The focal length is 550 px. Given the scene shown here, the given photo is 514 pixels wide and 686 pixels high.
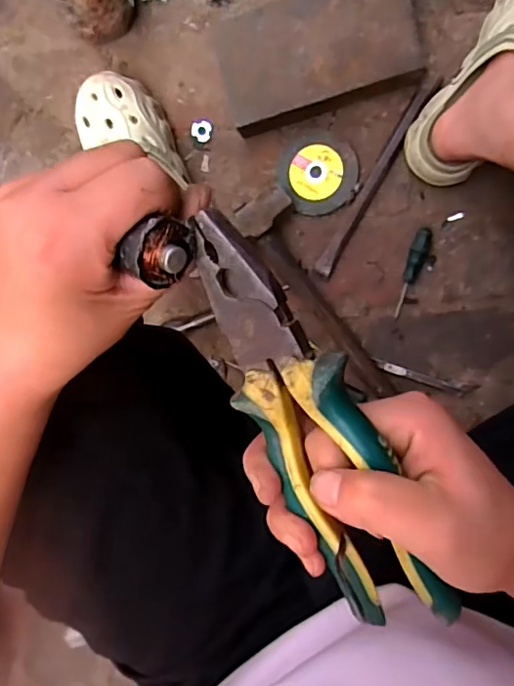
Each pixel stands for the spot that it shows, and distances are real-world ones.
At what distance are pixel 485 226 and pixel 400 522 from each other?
1.862ft

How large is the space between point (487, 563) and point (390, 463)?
0.052m

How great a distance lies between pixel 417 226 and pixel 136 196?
556mm

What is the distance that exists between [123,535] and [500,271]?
556 mm

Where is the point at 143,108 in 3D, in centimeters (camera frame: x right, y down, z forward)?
(-13.7, -28.2, 66.0)

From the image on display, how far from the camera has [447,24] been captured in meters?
0.644

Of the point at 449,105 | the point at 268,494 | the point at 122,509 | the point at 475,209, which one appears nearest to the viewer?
the point at 268,494

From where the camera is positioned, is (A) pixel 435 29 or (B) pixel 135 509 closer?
(B) pixel 135 509

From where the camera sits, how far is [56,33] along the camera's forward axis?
2.335 feet

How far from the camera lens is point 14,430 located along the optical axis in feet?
0.830

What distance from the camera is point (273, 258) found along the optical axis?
0.678 metres

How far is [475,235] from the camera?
2.222 feet

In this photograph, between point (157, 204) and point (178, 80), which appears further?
point (178, 80)

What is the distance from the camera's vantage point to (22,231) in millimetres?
199

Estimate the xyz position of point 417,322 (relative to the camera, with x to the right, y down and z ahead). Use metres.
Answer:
(0.209, -0.026, 0.713)

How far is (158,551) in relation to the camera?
1.182 feet

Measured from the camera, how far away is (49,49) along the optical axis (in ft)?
2.366

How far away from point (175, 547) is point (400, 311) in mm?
451

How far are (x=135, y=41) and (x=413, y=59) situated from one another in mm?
349

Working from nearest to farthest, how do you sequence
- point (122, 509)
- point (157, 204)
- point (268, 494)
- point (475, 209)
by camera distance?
point (157, 204), point (268, 494), point (122, 509), point (475, 209)

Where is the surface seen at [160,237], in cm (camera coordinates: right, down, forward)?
(-3.6, -4.0, 20.7)

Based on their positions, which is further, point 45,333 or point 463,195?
point 463,195

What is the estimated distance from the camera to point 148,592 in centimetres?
36.2
